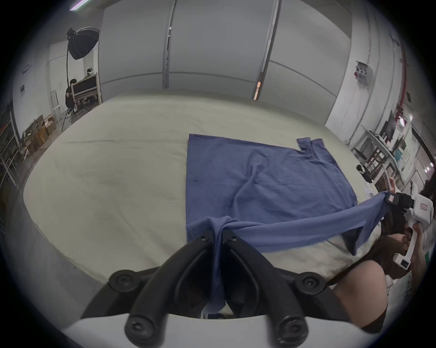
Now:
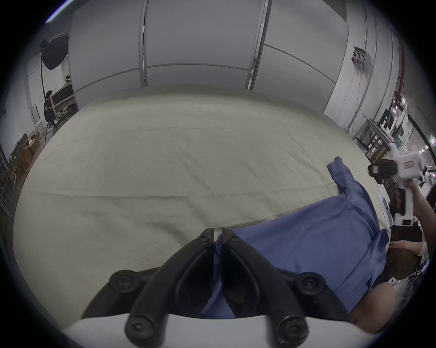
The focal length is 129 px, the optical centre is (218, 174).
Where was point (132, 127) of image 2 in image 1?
[163, 112]
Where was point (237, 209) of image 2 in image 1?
[226, 152]
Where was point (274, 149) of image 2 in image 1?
[258, 133]
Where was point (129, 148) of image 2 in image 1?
[163, 121]
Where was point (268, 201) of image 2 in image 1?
[247, 154]
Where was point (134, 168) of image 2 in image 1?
[167, 130]
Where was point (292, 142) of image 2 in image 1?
[275, 132]
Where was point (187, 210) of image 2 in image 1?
[197, 149]
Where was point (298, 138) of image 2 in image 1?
[282, 131]
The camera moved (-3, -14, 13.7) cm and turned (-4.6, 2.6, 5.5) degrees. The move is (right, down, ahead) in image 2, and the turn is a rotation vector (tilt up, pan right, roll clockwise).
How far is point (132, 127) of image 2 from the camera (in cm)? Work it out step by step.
Match in image 1: (163, 112)
Lens distortion: too large to triangulate
Depth by eye ≈ 29.7 cm
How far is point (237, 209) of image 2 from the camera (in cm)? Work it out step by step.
Match in image 1: (226, 152)
Lens distortion: small
Without the rotation = (226, 152) rotated by (4.6, -2.6, -5.5) degrees = (218, 141)
Parallax in y = 141 − 209 = -68 px
Pixels from centre = 141 − 174 = -33 px
Depth = (focal length × move down − pixels from centre × move ahead) / parallax = (129 × (-14) − (-33) × 13.7) / (-68) = (-1806 − (-452.1)) / (-68) = -1353.9 / (-68) = 19.9 cm
